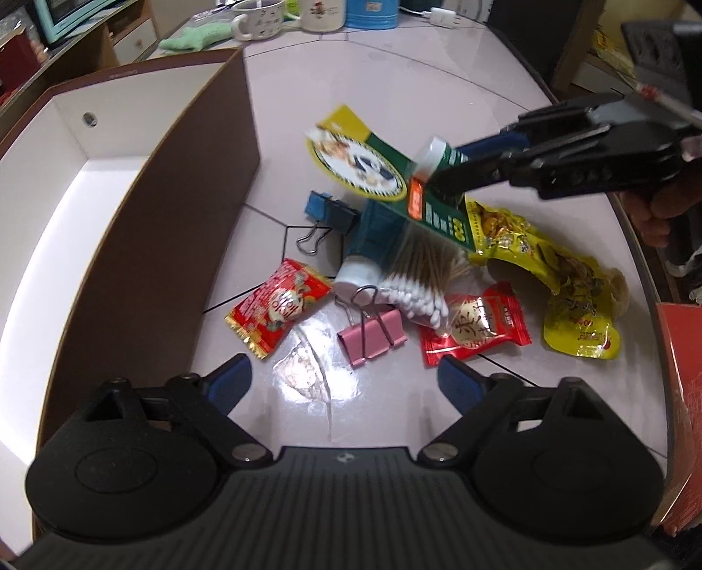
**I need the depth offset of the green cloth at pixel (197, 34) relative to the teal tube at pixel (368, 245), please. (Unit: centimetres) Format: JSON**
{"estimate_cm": 19}

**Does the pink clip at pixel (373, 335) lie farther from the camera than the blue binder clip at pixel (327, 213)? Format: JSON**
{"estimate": false}

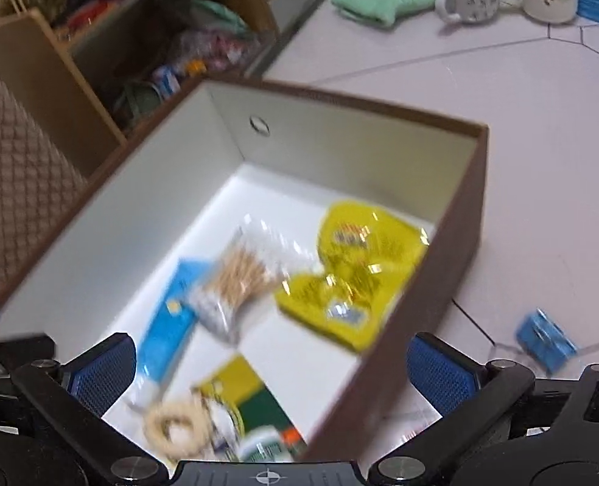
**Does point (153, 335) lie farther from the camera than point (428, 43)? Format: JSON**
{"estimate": false}

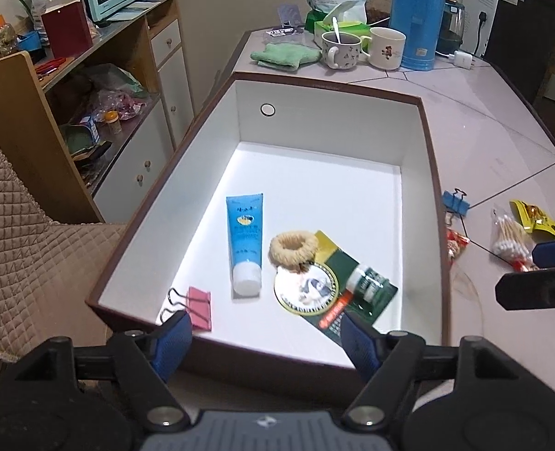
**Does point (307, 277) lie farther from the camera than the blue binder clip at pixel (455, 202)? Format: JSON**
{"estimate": false}

